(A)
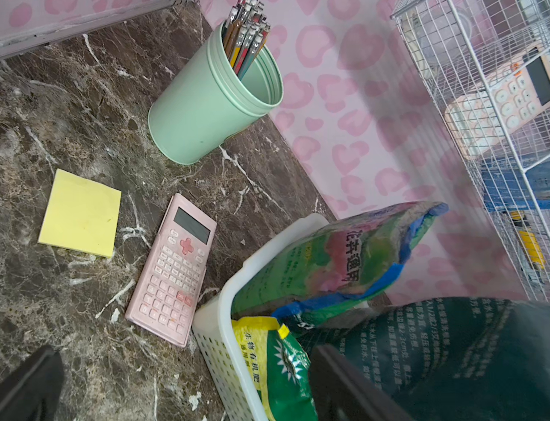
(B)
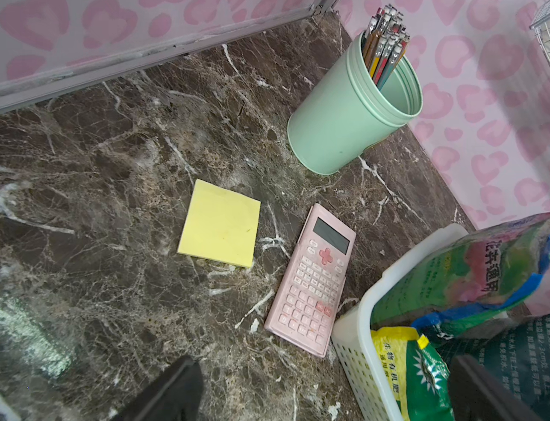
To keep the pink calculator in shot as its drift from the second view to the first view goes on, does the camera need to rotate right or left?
Left.
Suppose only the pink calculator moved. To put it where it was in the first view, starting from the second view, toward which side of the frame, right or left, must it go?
Left.
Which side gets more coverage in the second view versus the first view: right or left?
Left.
